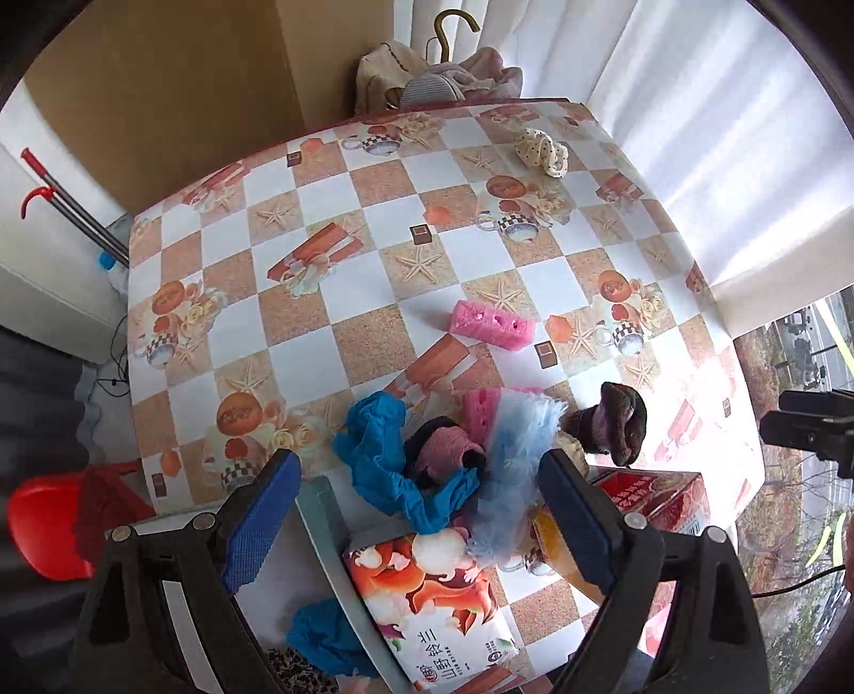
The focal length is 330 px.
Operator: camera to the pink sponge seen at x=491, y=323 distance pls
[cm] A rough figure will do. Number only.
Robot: 26
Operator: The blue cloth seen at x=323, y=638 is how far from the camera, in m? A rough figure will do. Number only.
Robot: 0.19
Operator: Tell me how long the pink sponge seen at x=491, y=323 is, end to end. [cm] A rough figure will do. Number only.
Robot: 7
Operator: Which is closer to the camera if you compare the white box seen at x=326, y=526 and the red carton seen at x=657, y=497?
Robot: red carton
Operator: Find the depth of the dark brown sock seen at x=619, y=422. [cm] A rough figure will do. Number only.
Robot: 22
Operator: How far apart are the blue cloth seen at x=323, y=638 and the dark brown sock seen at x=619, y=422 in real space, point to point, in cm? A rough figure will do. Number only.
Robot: 30
